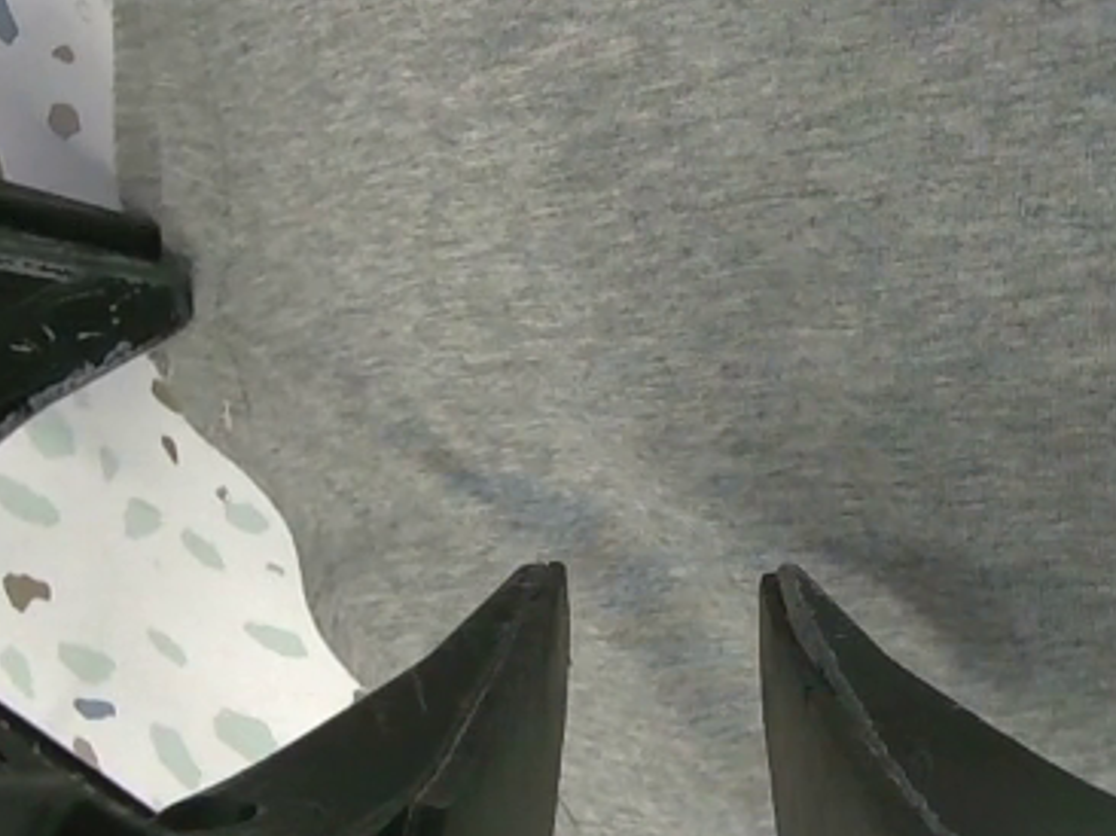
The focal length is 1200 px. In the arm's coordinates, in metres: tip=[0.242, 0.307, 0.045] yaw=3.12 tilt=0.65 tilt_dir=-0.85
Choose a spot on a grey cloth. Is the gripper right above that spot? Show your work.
Grey cloth: pixel (657, 102)
Spot straight below the gripper: (771, 477)
Error right in the image ≈ -0.017 m
Error up in the image ≈ 0.054 m
Image right, in the arm's axes = (cos(yaw), sin(yaw)) = (cos(3.12), sin(3.12)) = (-1.000, 0.022)
Image up, in the arm's axes = (-sin(yaw), cos(yaw)) = (-0.022, -1.000)
Move = error right · image right + error up · image up = -0.017 · (-1.000, 0.022) + 0.054 · (-0.022, -1.000) = (0.016, -0.054) m
New position = tip + move = (0.242, 0.307) + (0.016, -0.054) = (0.258, 0.253) m
Distance to move = √(0.016² + (-0.054)²) = 0.056 m
Lined up (within 0.02 m)? 0.056 ≥ 0.02, so no
